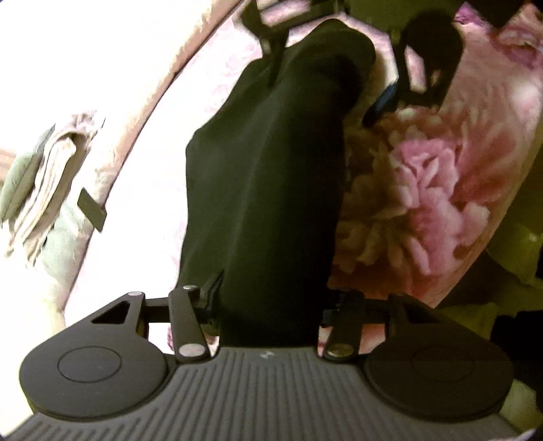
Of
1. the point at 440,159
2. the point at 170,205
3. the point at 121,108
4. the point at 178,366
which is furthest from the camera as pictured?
the point at 121,108

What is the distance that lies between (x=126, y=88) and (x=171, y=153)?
1.378 ft

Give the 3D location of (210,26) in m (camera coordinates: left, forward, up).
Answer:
(0.184, 0.591, 0.601)

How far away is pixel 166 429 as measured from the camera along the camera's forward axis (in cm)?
3.5

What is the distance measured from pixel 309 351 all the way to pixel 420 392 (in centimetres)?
3.4

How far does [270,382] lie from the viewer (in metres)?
0.052

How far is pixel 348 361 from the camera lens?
0.060 meters

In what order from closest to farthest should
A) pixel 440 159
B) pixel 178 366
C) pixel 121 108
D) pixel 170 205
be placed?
pixel 178 366, pixel 440 159, pixel 170 205, pixel 121 108

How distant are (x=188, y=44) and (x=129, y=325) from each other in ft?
2.612

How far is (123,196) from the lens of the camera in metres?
0.647

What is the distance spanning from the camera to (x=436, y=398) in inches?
1.53

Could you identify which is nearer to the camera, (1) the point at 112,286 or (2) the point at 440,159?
(2) the point at 440,159

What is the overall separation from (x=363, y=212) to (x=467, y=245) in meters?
0.108

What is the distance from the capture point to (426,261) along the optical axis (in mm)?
194

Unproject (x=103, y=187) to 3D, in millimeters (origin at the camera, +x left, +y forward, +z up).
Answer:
(543, 693, 116)

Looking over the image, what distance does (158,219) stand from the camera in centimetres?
47.6

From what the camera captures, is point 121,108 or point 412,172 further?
point 121,108

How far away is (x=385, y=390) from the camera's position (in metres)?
0.045

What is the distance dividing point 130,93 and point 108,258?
523 millimetres

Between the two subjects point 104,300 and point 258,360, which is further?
point 104,300

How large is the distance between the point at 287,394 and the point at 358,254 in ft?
0.641

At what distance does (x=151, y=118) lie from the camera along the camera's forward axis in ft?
2.182

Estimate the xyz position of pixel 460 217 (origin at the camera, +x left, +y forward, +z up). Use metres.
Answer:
(-0.171, 0.183, 0.005)
